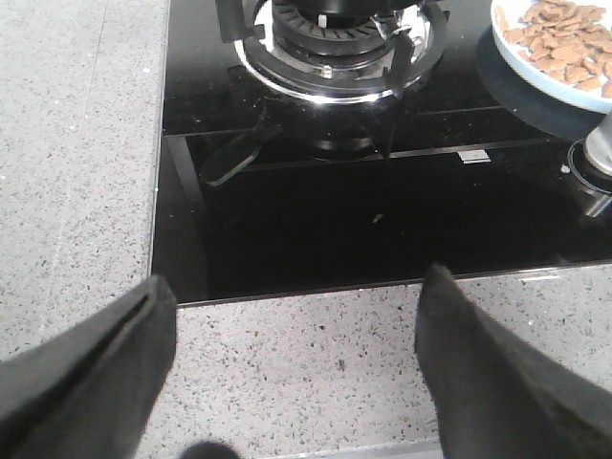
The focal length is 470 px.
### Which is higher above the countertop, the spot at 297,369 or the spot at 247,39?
the spot at 247,39

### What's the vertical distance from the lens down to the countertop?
roughly 26.5 centimeters

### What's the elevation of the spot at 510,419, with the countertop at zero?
roughly 18.2 centimeters

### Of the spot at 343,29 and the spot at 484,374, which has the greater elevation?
the spot at 484,374

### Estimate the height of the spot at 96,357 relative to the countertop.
roughly 18.8 centimeters

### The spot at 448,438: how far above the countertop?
roughly 15.7 centimeters

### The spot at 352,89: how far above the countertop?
roughly 1.5 centimeters

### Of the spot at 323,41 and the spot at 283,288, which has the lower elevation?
the spot at 283,288

